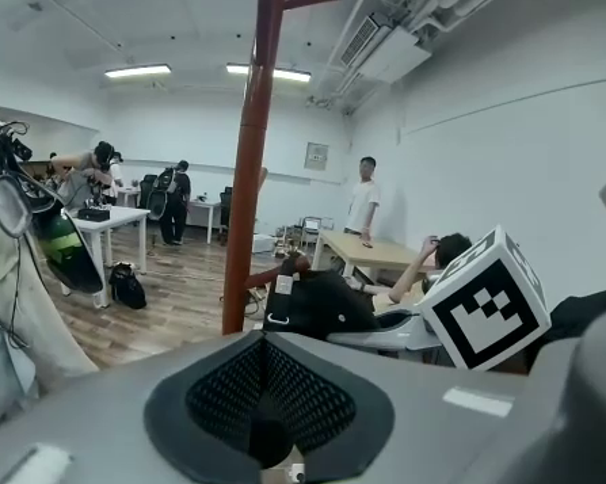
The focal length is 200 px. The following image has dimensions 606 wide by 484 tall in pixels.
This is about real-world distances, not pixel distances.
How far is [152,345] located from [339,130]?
4.667 m

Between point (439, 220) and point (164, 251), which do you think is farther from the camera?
point (164, 251)

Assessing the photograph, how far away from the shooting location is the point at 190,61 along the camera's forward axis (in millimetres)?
2408

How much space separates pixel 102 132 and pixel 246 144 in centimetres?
543.0

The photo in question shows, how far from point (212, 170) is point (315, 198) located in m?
2.268

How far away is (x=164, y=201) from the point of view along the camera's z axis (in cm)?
245.3

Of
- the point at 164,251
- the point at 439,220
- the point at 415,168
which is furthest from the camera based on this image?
the point at 164,251

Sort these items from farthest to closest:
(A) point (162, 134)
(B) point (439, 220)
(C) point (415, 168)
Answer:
(A) point (162, 134)
(C) point (415, 168)
(B) point (439, 220)

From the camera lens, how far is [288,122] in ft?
12.476

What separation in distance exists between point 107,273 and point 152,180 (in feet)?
8.783

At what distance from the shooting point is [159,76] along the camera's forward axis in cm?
255.3

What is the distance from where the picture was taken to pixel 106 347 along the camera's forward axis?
2.991 ft

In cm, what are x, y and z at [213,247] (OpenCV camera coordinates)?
(-152.9, 10.3, 328.6)

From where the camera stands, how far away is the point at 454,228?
1.742 meters

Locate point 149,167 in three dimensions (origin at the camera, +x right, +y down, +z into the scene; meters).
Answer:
(-3.183, -1.587, 3.397)

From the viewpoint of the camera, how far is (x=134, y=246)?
8.282ft

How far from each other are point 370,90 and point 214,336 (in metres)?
4.278

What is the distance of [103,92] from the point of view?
2.360m

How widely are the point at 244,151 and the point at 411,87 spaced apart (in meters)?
3.153

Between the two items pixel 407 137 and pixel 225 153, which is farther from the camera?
pixel 225 153

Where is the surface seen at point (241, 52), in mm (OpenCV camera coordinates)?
(-833, -2990, 2376)

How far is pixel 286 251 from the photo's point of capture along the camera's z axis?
3.660 meters

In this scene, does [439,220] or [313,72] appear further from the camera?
[313,72]
